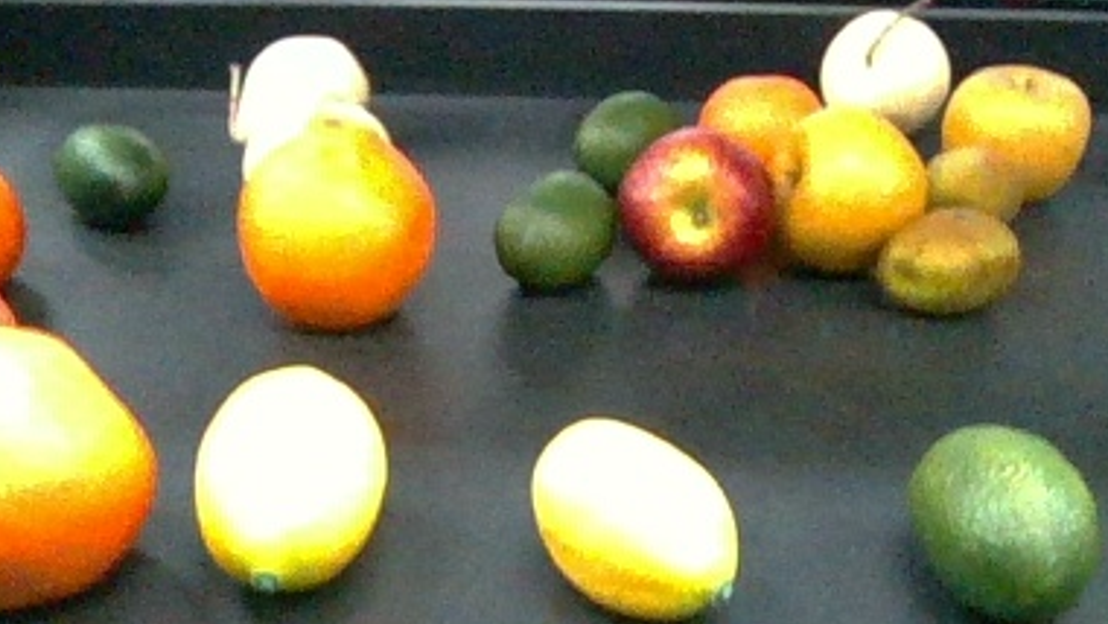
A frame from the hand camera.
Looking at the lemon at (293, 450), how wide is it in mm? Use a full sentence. Side to side, the width of the lemon at (293, 450) is about 64 mm.
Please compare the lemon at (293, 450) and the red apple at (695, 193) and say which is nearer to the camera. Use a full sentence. The lemon at (293, 450) and the red apple at (695, 193) differ in depth, and the closer of them is the lemon.
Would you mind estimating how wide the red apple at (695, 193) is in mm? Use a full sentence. The estimated width of the red apple at (695, 193) is 80 mm.
